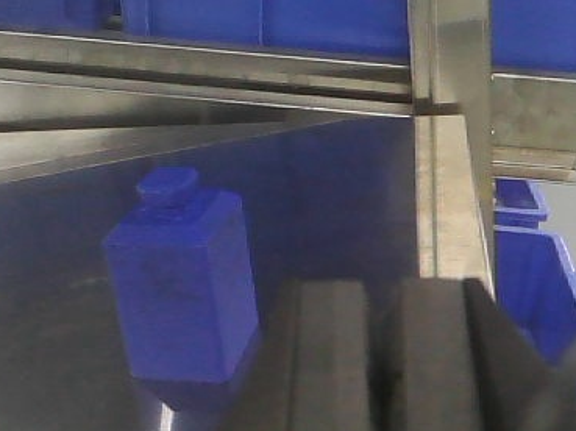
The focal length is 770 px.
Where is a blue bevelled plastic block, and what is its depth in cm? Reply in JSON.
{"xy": [180, 256], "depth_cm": 30.6}
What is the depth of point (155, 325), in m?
0.32
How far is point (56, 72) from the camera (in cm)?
66.1
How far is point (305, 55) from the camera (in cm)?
66.1
